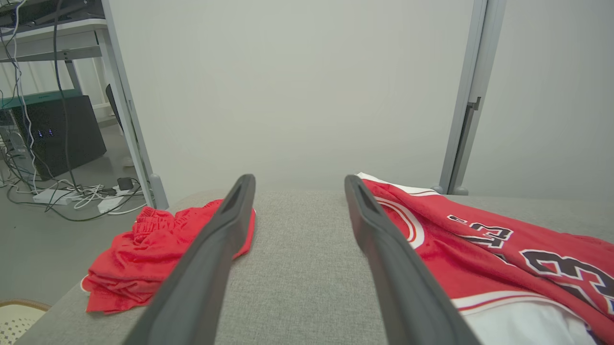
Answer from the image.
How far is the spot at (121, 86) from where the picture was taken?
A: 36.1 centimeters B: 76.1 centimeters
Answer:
B
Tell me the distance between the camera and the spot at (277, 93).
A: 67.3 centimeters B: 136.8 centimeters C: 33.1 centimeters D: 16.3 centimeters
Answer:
A
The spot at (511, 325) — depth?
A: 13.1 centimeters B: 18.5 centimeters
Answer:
B
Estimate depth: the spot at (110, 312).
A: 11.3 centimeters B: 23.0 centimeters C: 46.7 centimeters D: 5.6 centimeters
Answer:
B
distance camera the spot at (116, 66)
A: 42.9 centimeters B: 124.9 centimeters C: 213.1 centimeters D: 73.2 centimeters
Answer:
D
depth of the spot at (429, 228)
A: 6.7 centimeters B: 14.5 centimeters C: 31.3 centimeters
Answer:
C
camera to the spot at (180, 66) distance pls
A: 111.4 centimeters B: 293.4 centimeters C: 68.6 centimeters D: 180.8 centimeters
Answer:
C
